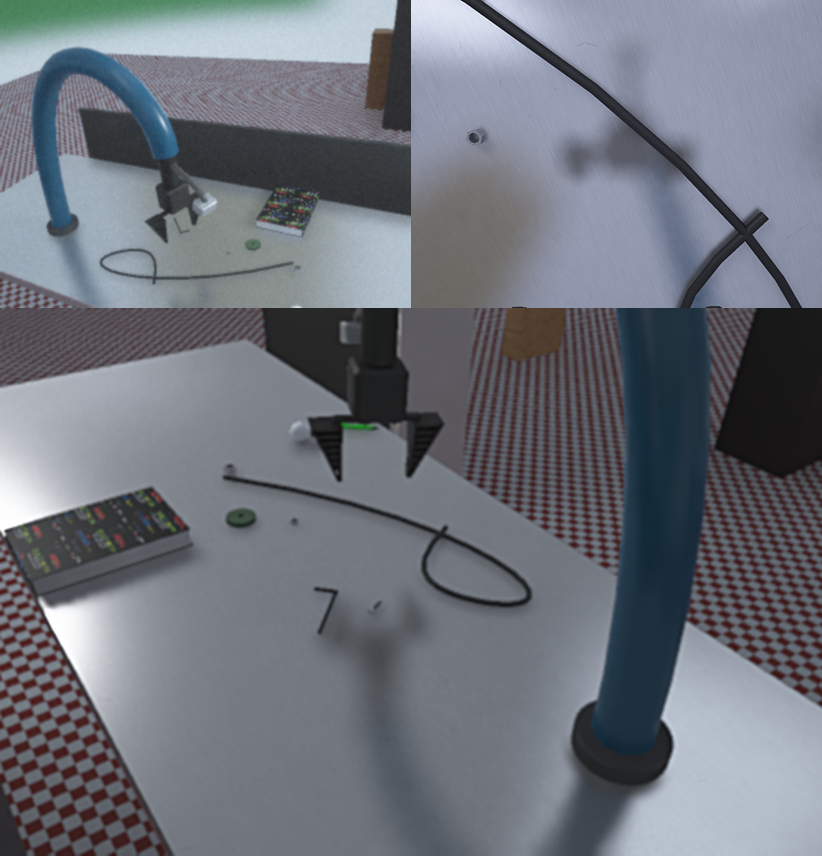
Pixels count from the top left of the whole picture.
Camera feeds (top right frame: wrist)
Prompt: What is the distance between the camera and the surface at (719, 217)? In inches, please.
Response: Around 9.2 in.

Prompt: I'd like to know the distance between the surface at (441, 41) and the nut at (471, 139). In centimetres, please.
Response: Roughly 6.3 cm.

